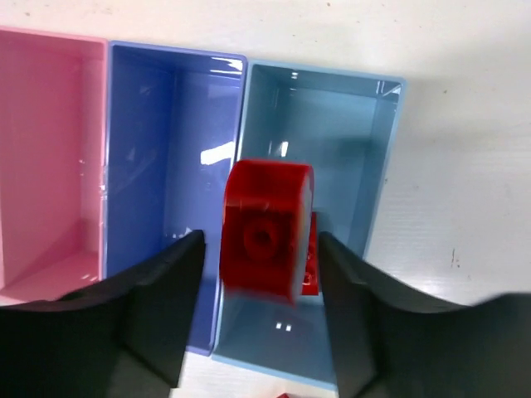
Input: In this photo, with respect to the red lego near (x=268, y=192), does the blue bin near (x=176, y=99) appear left or right?
Output: Left.
Input: is the narrow pink bin near (x=52, y=74) on the right of the claw? Return a boolean.
Output: False
Input: The red lego near (x=268, y=192) won't move. To reach it, does the narrow pink bin near (x=52, y=74) go up or down in the image?
Output: Down.
Input: To reach the blue bin near (x=176, y=99) in this image, which way should the red lego near (x=268, y=192) go vertically?
Output: Up.
Input: When the narrow pink bin near (x=52, y=74) is moved over to the red lego near (x=268, y=192), does it end up farther from the camera or closer to it?
Output: Closer.
Input: Imagine the robot picked up the blue bin near (x=176, y=99) and placed it at the red lego near (x=268, y=192). Would it have moved the object closer to the camera or farther from the camera?
Output: Closer.
